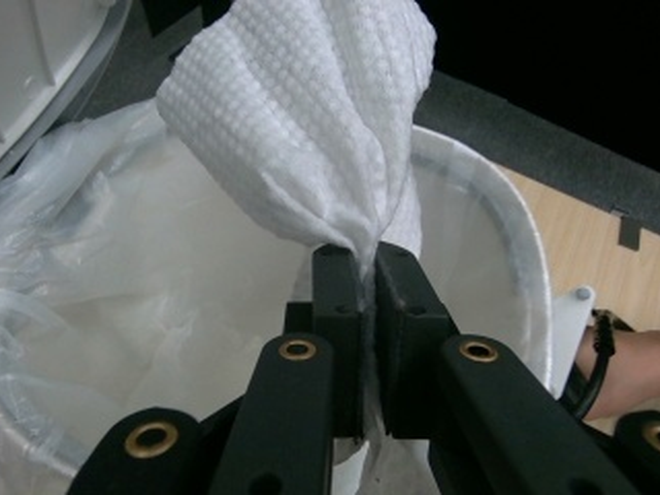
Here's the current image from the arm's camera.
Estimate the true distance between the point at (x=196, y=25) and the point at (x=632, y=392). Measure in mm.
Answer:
1734
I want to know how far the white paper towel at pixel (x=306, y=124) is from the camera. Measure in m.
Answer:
0.118
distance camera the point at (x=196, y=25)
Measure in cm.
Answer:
161.4
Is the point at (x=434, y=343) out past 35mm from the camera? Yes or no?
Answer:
Yes
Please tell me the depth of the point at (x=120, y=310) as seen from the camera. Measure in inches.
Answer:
9.0
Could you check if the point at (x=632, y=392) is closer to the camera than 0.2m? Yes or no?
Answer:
No
